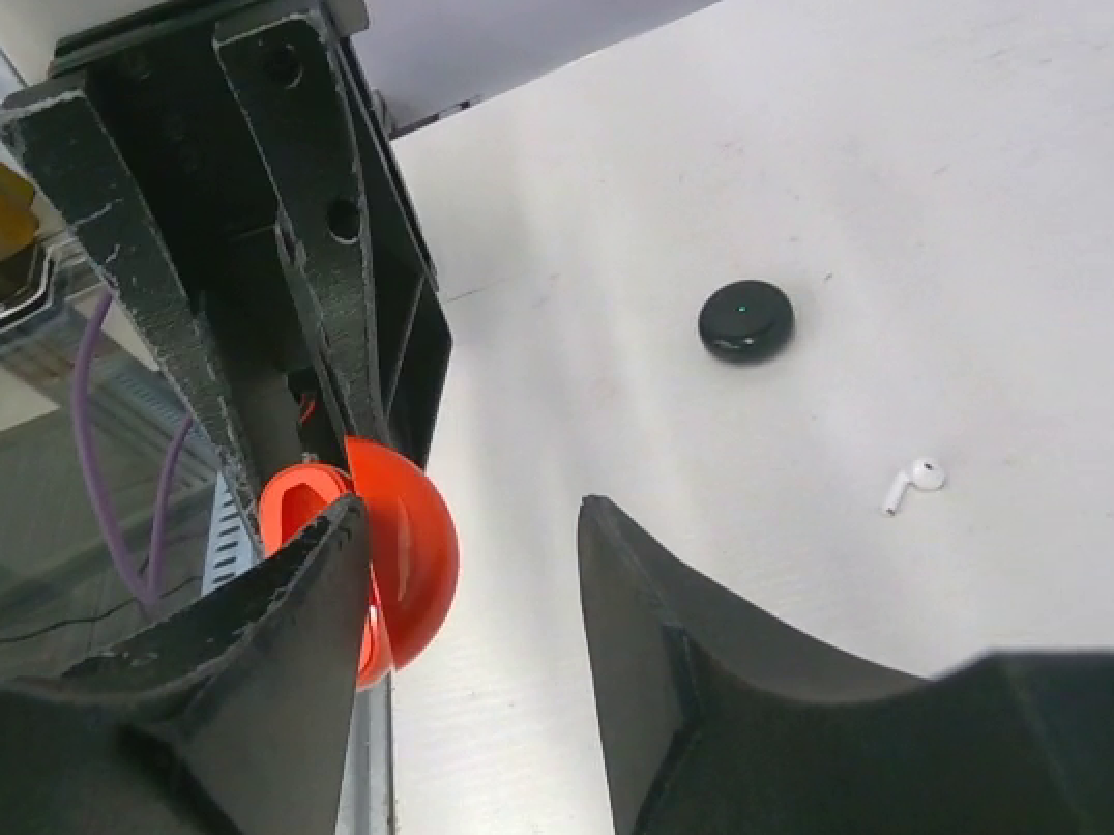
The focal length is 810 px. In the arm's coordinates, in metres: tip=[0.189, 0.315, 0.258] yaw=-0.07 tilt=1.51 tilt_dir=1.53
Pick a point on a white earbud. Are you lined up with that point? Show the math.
White earbud: pixel (924, 473)
Where the gripper would land, going straight down: (705, 774)
Offset right in the picture ≈ 0.114 m
Offset up in the picture ≈ 0.113 m
Picture right, in the arm's axes = (cos(yaw), sin(yaw)) = (cos(-0.07), sin(-0.07)) = (0.998, -0.070)
Picture up, in the arm's axes = (-sin(yaw), cos(yaw)) = (0.070, 0.998)
Move = offset right × picture right + offset up × picture up = 0.114 × (0.998, -0.070) + 0.113 × (0.070, 0.998) = (0.122, 0.105) m
Target = tip + move = (0.189, 0.315) + (0.122, 0.105) = (0.311, 0.420) m
Distance to move = √(0.122² + 0.105²) = 0.161 m
Lined up (within 0.02 m)? 0.161 ≥ 0.02, so no
